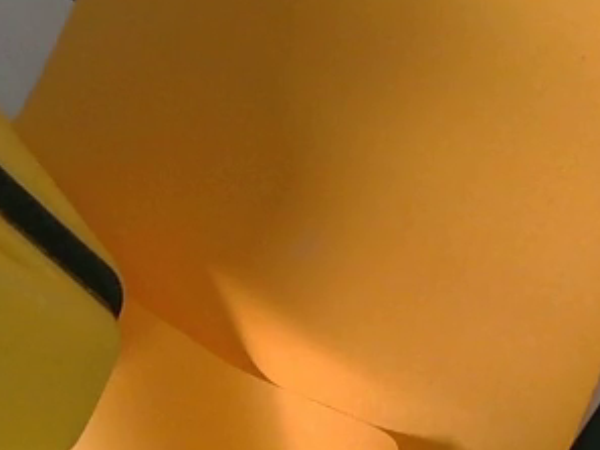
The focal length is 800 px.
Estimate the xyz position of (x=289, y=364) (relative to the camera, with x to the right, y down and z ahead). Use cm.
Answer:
(-0.1, 1.8, 10.3)

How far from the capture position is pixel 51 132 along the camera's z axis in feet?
0.429

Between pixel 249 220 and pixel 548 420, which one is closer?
pixel 548 420

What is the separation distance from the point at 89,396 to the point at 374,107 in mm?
53

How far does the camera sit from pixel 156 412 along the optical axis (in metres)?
0.109

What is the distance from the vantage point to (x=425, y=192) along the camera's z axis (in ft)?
0.332

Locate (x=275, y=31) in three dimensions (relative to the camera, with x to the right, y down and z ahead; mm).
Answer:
(-3, -27, 116)

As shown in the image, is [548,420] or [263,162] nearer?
[548,420]

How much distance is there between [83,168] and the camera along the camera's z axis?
126 millimetres

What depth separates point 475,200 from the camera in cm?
9.8

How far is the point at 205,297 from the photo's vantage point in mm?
111

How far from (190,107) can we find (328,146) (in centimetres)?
2.3

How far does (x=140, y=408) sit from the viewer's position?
0.111m

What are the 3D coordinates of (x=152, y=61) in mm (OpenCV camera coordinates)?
(-22, -24, 125)

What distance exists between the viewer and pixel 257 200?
0.111 m

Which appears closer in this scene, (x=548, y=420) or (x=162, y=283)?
(x=548, y=420)

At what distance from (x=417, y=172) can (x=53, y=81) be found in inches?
2.53

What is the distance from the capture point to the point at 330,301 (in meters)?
0.103

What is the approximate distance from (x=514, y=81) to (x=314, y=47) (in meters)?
0.029

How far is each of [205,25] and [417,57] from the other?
34 millimetres
